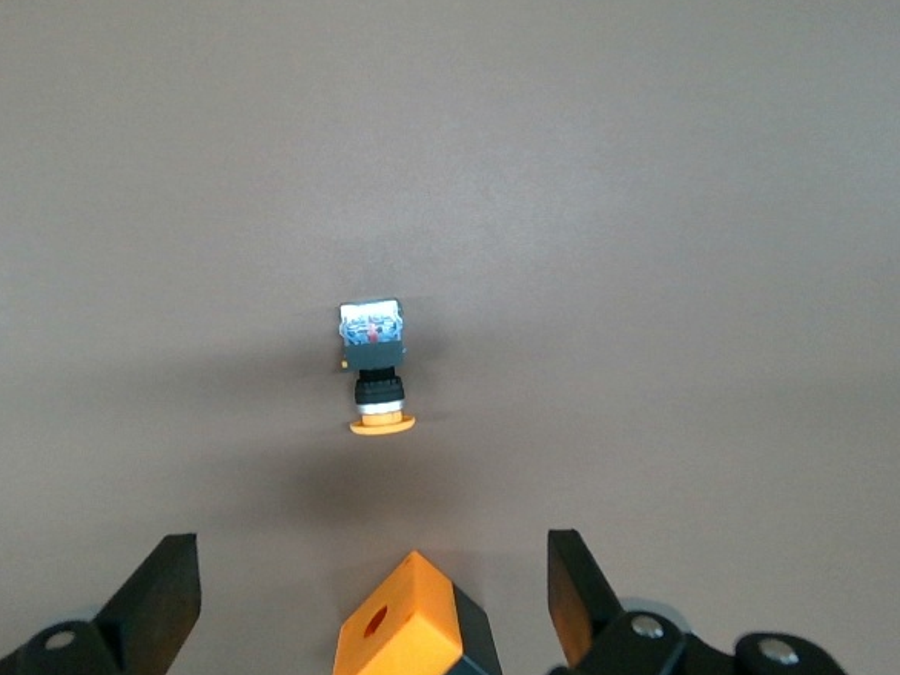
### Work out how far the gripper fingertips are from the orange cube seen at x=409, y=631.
Approximately 172 mm

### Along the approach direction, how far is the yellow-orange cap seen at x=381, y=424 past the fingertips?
Approximately 182 mm

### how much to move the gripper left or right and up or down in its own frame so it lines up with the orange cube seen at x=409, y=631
Right 11 mm; down 113 mm

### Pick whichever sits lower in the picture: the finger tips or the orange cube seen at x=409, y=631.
The orange cube seen at x=409, y=631

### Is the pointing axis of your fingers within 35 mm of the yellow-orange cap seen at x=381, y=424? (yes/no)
Yes

